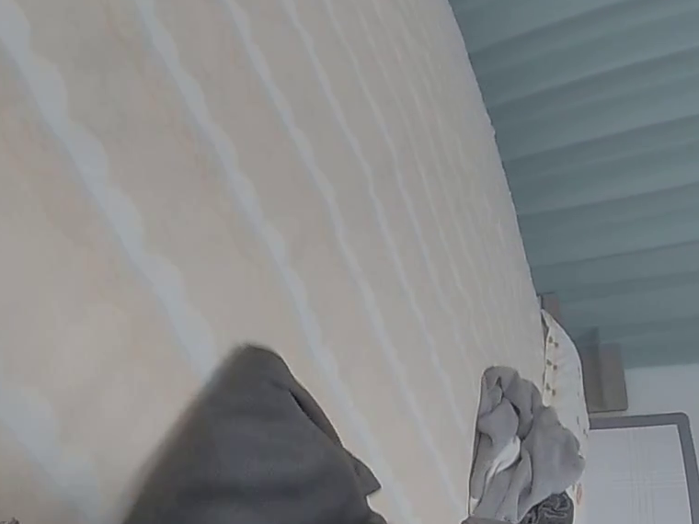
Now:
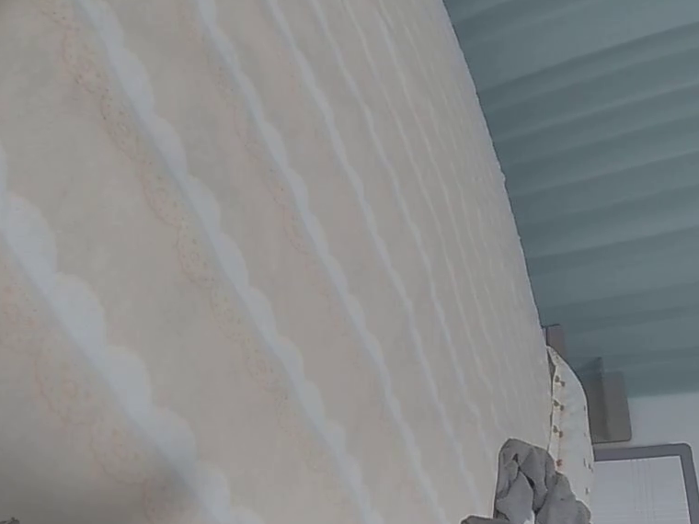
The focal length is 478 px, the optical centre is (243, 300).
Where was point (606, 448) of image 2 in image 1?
[601, 416]
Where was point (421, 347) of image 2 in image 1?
[383, 216]
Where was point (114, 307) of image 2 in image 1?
[37, 28]
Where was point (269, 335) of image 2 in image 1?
[197, 114]
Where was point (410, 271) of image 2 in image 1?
[371, 143]
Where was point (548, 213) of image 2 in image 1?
[544, 175]
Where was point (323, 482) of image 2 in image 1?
[255, 278]
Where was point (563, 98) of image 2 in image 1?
[557, 59]
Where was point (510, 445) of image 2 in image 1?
[494, 370]
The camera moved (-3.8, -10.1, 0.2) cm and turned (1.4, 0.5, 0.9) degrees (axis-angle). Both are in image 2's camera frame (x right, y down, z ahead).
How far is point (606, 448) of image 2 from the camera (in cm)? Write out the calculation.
In image 1: (601, 416)
Lens distortion: too large to triangulate
Depth by eye ≈ 137.4 cm
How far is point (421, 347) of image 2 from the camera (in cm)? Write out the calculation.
In image 1: (383, 216)
Lens distortion: too large to triangulate
Depth by eye ≈ 38.4 cm
